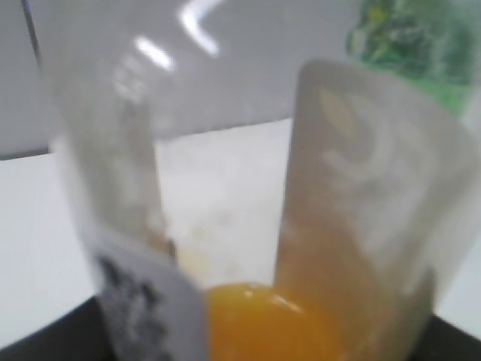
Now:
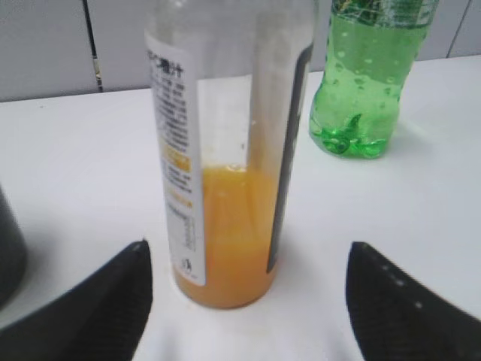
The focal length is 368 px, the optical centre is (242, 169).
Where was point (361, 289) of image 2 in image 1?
on the gripper
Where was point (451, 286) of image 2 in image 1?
out of view
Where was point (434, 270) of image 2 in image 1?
out of view
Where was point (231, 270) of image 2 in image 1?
out of view
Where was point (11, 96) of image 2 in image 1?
out of view
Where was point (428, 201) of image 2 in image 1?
out of view
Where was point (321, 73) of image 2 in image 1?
hidden
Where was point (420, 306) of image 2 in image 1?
on the gripper
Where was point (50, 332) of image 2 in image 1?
on the gripper
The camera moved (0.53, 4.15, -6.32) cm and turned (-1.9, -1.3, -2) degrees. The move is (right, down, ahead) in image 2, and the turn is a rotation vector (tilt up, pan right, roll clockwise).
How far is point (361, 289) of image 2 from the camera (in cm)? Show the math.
Match in image 1: it moves with the camera, so can't triangulate
Depth by eye ≈ 10.6 cm
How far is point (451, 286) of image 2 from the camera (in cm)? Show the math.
Match in image 1: out of view, so can't triangulate
Depth by eye ≈ 17.9 cm
